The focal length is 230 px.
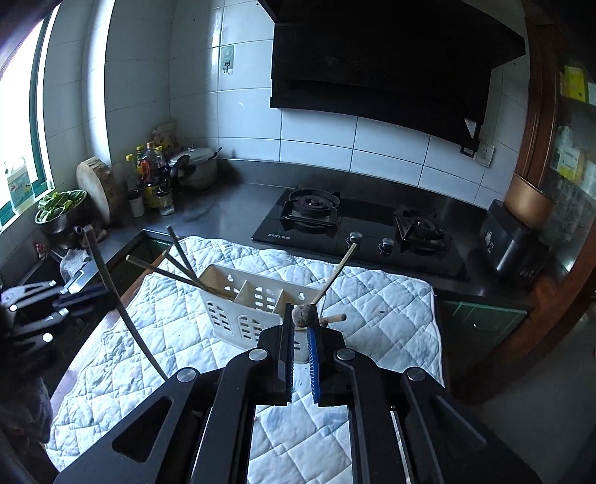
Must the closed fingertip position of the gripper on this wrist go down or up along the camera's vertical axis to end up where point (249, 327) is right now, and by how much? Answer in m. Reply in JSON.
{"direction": "down", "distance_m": 0.079}

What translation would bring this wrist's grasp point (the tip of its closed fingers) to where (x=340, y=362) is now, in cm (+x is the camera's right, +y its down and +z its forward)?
(1.5, 0.3, -5.2)

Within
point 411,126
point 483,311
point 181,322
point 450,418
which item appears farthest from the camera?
point 411,126

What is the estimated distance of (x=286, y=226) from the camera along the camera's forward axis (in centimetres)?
78.4

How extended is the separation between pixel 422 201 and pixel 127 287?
1303 mm

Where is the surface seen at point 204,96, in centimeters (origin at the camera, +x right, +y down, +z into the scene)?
(-45.9, -77.9, 87.7)

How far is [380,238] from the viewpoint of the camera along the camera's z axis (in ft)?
2.499

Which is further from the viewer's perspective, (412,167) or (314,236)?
(412,167)

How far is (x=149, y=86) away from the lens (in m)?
0.726

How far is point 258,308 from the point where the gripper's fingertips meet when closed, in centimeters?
29.0

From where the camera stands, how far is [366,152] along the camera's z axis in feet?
2.969

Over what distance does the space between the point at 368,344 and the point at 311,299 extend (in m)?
0.175

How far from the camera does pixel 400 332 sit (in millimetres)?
437

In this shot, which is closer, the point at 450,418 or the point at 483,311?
the point at 450,418

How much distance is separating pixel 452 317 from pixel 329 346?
76.3 cm

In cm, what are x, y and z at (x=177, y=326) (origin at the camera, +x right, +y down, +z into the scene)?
(-24.8, 15.2, 41.4)

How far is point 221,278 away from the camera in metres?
0.377

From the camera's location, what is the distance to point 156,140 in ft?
2.935

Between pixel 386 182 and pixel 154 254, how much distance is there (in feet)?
3.381

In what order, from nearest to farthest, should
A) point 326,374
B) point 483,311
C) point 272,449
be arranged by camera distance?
point 326,374 → point 272,449 → point 483,311

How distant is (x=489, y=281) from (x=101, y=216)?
1518mm

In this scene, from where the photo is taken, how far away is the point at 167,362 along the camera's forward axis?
0.346 metres

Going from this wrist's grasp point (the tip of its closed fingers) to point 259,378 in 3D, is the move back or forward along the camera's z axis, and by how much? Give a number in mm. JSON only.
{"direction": "back", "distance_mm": 57}

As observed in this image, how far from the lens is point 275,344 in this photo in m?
0.087

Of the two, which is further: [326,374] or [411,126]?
[411,126]

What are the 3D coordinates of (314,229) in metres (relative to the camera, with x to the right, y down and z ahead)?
(0.058, -0.081, 0.778)

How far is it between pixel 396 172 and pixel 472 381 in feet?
3.727
